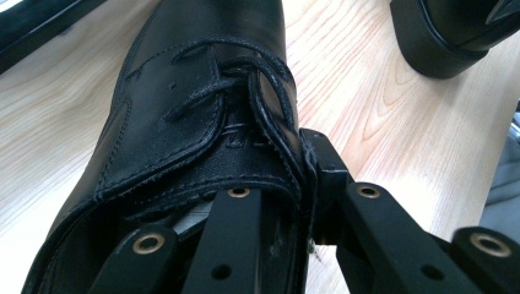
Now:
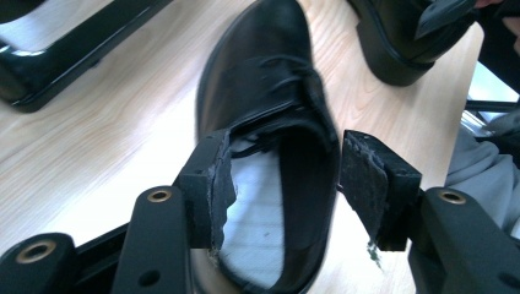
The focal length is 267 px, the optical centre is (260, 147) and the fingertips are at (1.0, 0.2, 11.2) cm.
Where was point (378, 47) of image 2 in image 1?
[417, 28]
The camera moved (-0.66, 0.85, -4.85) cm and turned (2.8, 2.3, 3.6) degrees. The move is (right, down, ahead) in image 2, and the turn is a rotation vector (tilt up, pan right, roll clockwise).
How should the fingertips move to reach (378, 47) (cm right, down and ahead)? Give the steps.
In image 1: (417, 28)
Lens distortion: small
With the camera's turn undone = (417, 28) rotated by (-2.8, -2.3, -3.6) degrees = (393, 37)
Parallax in x = 393 − 378 = 15 px
Pixels from centre = 393 − 260 = 133 px
Depth = (focal length × move right − pixels from centre × move ahead) ÷ parallax = (267 × (-0.66) − 133 × (-4.85)) ÷ 15 = (-176.22 − (-645.05)) ÷ 15 = 468.83 ÷ 15 = 31.3 cm
Right of the camera ≈ 14.0 cm
Down from the camera ≈ -11.8 cm
From the fingertips = (right, down, depth) − fingertips = (14.0, -11.8, 31.3) − (1.0, 0.2, 11.2) = (13.0, -12.0, 20.1) cm
If I closed now, would that point be between the fingertips? no
